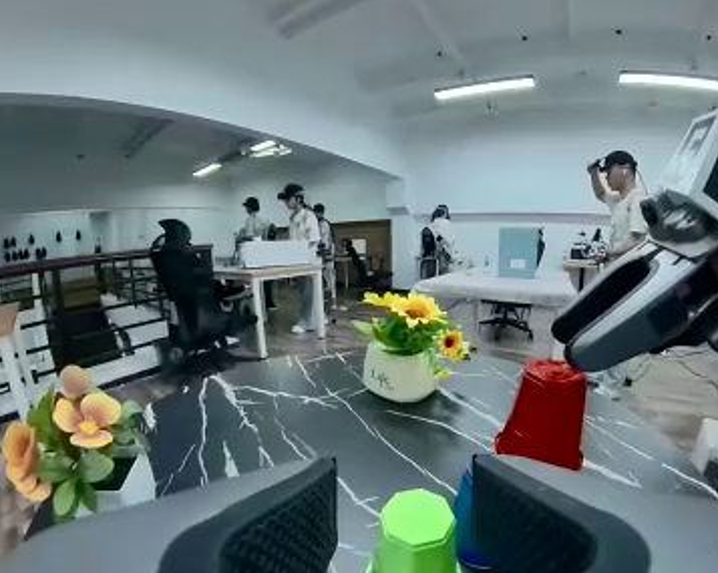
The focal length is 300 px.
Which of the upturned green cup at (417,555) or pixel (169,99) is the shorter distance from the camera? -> upturned green cup at (417,555)
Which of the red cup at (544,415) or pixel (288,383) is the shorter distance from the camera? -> red cup at (544,415)
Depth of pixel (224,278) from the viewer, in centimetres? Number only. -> 283.7
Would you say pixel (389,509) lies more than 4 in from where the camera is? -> Yep
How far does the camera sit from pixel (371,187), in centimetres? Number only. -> 570.7
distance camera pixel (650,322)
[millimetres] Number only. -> 132
